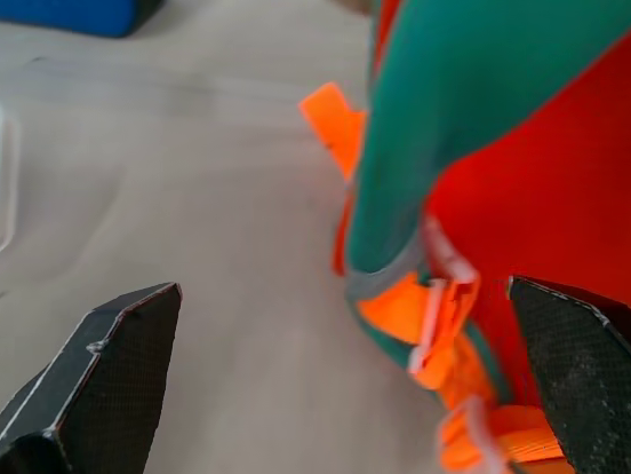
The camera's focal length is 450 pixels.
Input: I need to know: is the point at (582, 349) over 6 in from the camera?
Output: No.
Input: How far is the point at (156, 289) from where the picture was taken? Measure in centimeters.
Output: Roughly 9.1 cm from the viewpoint.
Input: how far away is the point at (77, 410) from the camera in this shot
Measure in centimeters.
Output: Approximately 5.9 cm.
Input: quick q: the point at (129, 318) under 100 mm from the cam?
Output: Yes.
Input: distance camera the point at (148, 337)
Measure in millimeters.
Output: The camera is 81 mm from the point at (148, 337).
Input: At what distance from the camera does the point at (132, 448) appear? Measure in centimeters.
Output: 7.2 cm from the camera.
